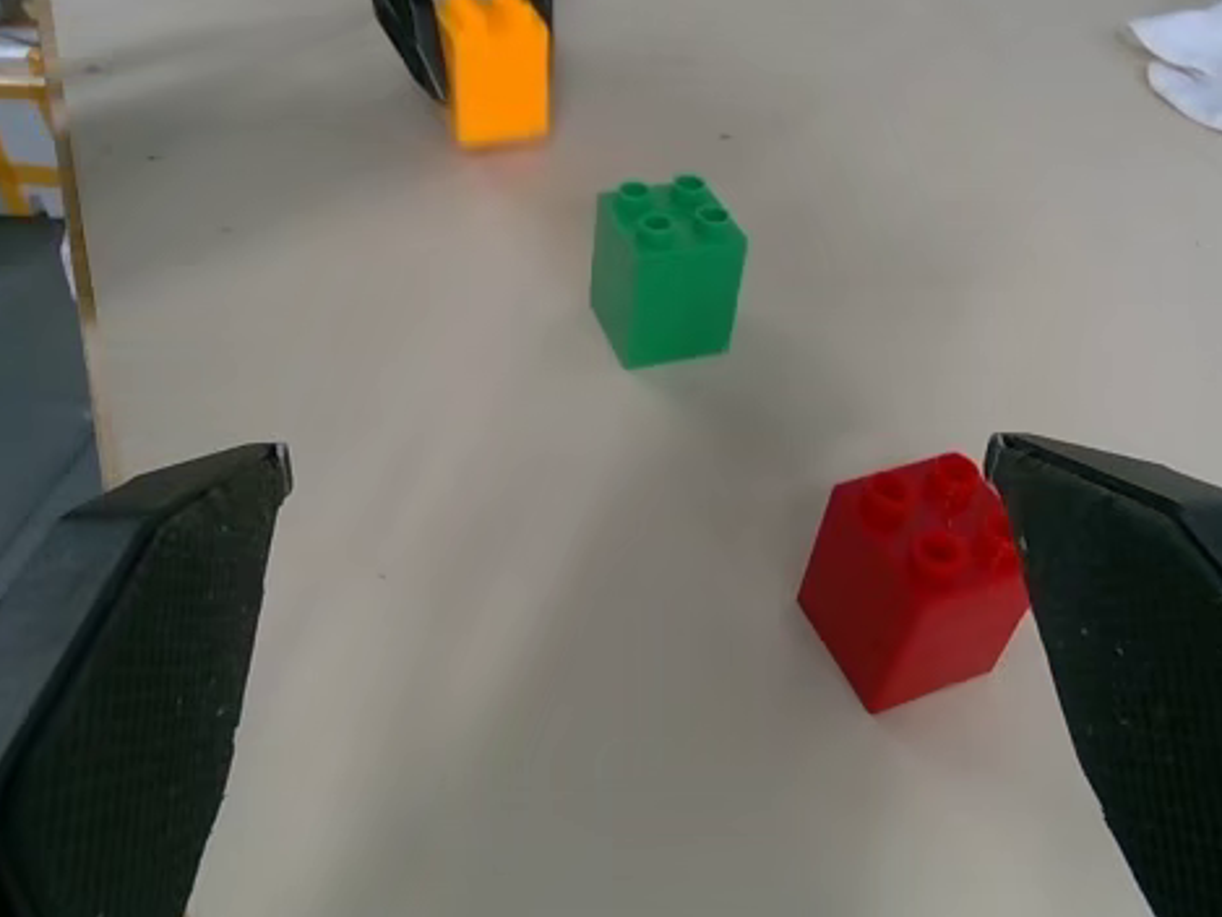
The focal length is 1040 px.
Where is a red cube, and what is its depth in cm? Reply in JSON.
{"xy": [913, 579], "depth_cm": 18.4}
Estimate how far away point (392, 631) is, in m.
0.213
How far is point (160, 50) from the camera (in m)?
0.405
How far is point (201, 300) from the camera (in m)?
0.291
